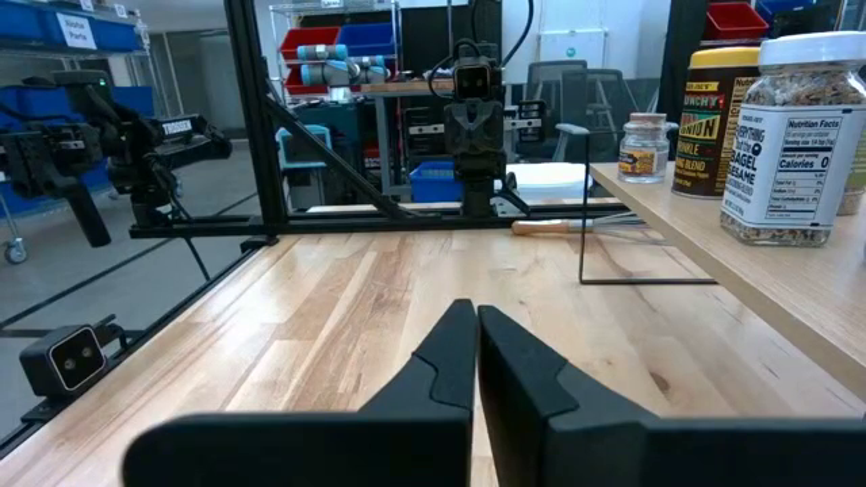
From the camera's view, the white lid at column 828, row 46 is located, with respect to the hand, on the right.
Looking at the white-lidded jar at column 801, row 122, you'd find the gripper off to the left in this shot.
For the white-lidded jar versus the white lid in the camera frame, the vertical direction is down.
